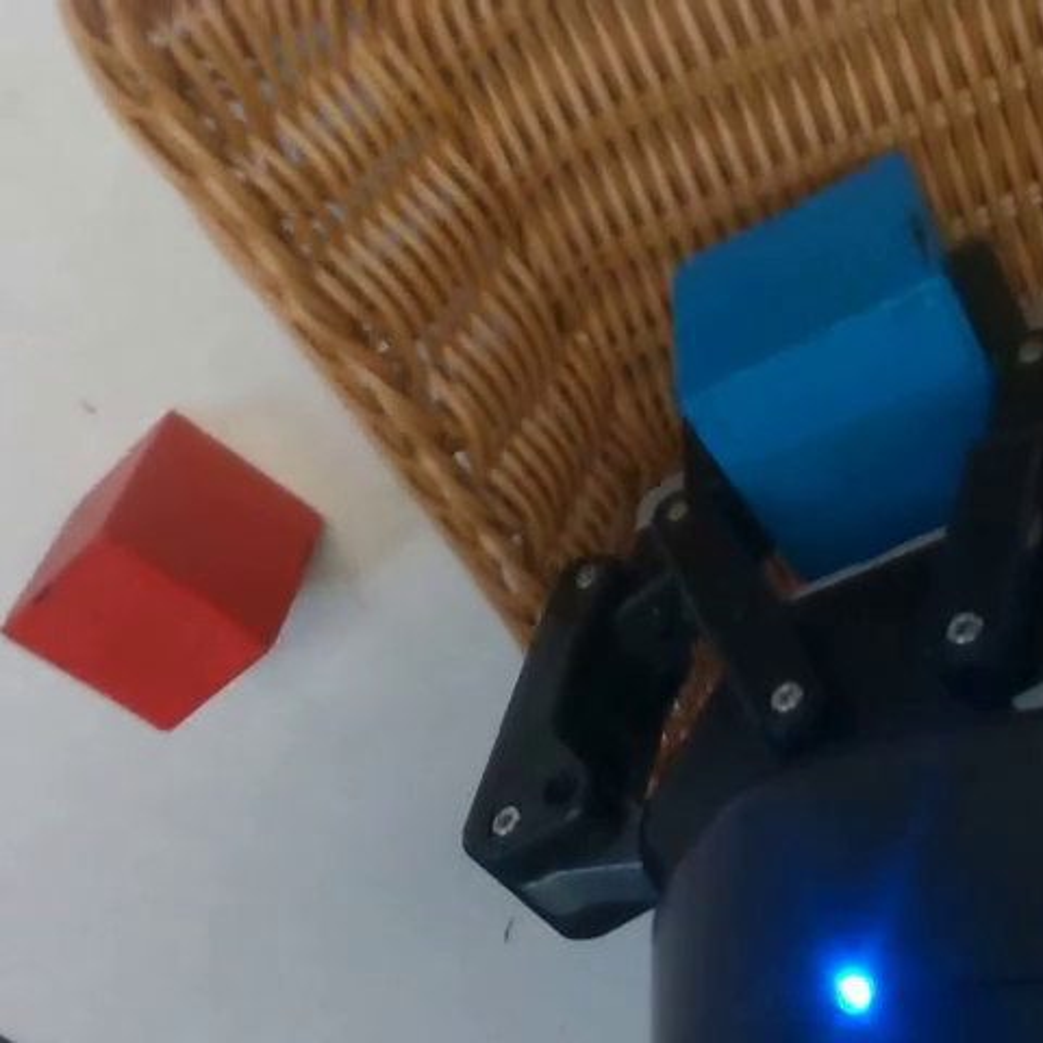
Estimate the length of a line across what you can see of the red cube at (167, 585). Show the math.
Physical span: about 6.7 cm
Endpoints: (98, 690), (247, 466)
Span in the image = sqrt((247 - 98)^2 + (690 - 466)^2) = 269 px
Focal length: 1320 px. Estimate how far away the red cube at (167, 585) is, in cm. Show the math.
Distance = focal length * physical span / span in the image = 1320 * 6.7 / 269 = 32.9 cm
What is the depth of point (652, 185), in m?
0.276
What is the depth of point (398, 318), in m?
0.262
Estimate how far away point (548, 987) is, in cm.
51.4
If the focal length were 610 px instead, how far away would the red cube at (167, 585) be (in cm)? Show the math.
Distance = focal length * physical span / span in the image = 610 * 6.7 / 269 = 15.2 cm
